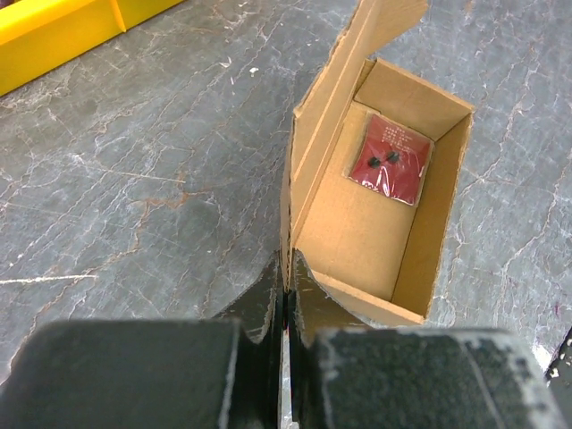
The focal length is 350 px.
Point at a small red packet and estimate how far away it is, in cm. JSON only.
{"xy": [390, 165], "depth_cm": 29.8}
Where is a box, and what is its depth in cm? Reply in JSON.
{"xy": [370, 246], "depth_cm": 27.8}
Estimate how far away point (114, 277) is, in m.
0.236
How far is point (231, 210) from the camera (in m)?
0.267
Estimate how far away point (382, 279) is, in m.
0.273
